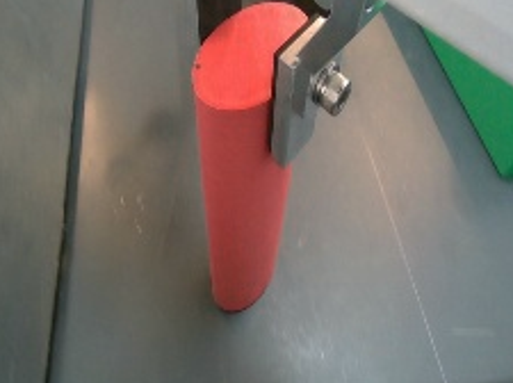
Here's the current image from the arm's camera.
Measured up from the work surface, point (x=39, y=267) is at two centimetres.
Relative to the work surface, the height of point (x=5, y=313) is three centimetres.
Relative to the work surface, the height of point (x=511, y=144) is two centimetres.
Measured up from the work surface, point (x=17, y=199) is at three centimetres.
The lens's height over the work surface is twenty-four centimetres.
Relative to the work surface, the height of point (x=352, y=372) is zero centimetres.
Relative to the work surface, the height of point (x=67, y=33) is two centimetres.
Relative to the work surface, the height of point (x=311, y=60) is sixteen centimetres.
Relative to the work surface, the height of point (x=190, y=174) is zero centimetres.
